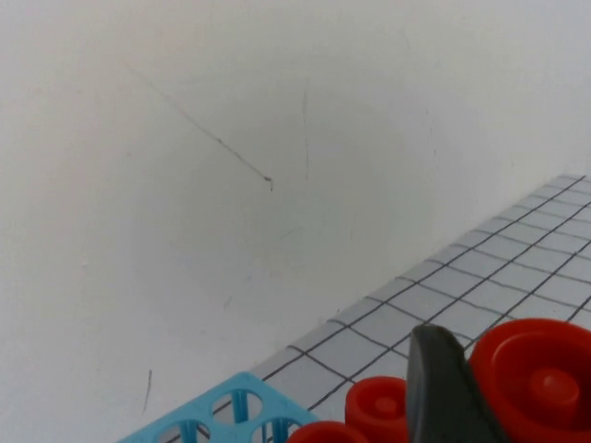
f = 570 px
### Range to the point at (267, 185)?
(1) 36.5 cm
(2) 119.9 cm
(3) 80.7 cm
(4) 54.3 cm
(1)

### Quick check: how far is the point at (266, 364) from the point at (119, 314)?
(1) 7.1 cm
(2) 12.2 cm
(2)

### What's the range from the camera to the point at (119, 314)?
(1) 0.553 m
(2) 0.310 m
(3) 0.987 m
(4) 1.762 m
(2)

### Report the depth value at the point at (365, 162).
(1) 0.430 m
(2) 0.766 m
(1)

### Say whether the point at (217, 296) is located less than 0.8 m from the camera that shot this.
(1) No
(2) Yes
(2)

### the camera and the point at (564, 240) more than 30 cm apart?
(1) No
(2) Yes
(2)

